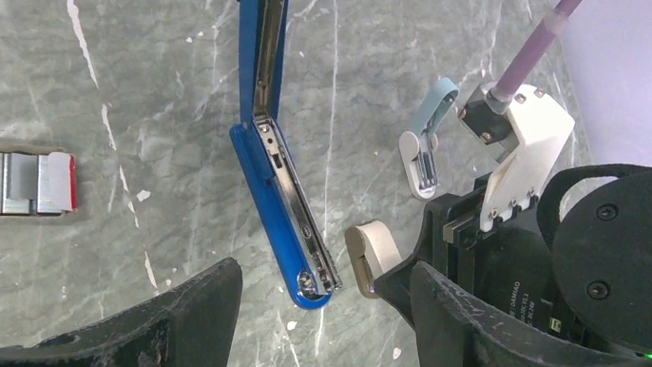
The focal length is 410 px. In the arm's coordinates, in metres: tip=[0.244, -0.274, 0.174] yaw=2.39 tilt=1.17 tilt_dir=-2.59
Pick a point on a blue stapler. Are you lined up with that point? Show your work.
Blue stapler: at (313, 280)
Spot straight below the gripper: (204, 283)
Error right in the picture ≈ 0.074 m
Error up in the picture ≈ 0.003 m
Picture right, in the arm's axes = (cos(yaw), sin(yaw)) = (cos(2.39), sin(2.39)) = (-0.731, 0.683)
Picture up, in the arm's axes = (-sin(yaw), cos(yaw)) = (-0.683, -0.731)
Move = error right × picture right + error up × picture up = 0.074 × (-0.731, 0.683) + 0.003 × (-0.683, -0.731) = (-0.056, 0.048) m
Goal = tip + move = (0.244, -0.274) + (-0.056, 0.048) = (0.188, -0.226) m
Distance to move = √((-0.056)² + 0.048²) = 0.074 m
Lined up (within 0.02 m)? 0.074 ≥ 0.02, so no
